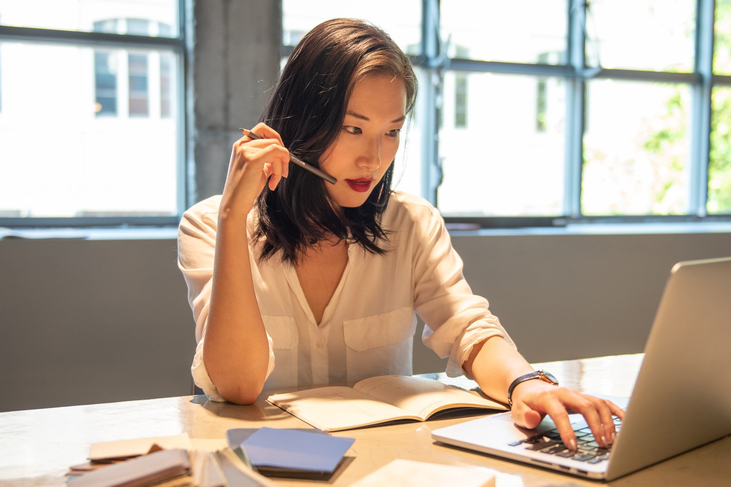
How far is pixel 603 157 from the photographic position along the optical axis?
12.7 ft

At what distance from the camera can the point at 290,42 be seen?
3214 mm

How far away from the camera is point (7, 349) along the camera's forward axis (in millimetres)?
2504

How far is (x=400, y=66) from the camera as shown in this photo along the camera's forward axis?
157cm

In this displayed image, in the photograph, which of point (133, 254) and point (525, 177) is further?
point (525, 177)

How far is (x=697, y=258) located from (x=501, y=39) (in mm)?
1377

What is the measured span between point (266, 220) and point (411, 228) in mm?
339

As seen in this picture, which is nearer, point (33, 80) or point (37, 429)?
point (37, 429)

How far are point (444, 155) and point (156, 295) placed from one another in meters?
1.50

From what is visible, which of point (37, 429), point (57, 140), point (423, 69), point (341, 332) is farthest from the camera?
point (423, 69)

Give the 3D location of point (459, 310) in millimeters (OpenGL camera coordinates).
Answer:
(194, -139, -1564)

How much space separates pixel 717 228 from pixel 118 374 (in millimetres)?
2942

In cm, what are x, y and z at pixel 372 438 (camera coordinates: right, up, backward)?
(1, -28, -109)

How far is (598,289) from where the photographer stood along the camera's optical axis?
3.42 meters

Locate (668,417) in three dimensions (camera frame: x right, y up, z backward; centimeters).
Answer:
(38, -22, -95)

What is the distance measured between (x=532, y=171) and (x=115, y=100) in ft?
6.45

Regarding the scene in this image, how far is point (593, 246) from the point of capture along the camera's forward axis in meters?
3.39

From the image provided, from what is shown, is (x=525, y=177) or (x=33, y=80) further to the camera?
(x=525, y=177)

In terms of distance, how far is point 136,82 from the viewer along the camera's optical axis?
9.99 feet

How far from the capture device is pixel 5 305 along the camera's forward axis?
98.4 inches

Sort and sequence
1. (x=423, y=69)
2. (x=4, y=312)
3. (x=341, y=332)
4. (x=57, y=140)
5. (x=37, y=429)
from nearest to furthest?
(x=37, y=429), (x=341, y=332), (x=4, y=312), (x=57, y=140), (x=423, y=69)

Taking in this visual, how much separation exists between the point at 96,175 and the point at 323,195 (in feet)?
5.43

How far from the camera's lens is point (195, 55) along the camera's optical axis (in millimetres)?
2909
